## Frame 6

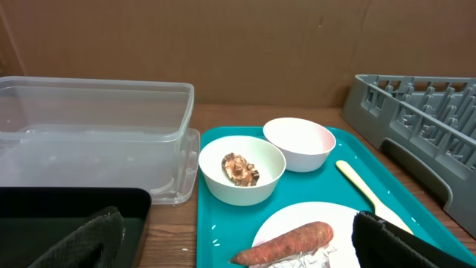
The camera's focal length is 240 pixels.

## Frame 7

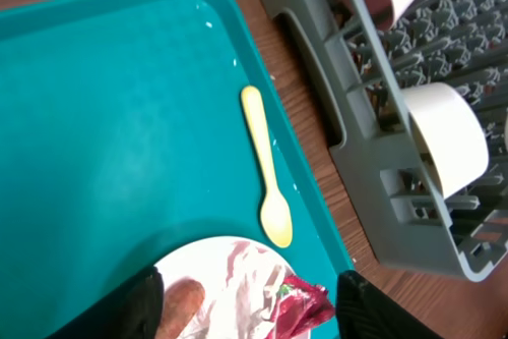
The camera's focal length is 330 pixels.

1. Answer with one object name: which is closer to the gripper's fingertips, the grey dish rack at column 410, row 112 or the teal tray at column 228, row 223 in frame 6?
teal tray
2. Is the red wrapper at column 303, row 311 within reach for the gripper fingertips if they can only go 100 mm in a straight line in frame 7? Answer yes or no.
No.
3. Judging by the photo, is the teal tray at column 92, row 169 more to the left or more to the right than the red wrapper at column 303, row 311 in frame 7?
left
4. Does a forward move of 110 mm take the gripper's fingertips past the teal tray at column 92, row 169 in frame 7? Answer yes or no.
No.
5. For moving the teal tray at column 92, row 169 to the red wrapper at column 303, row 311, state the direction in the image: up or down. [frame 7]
down
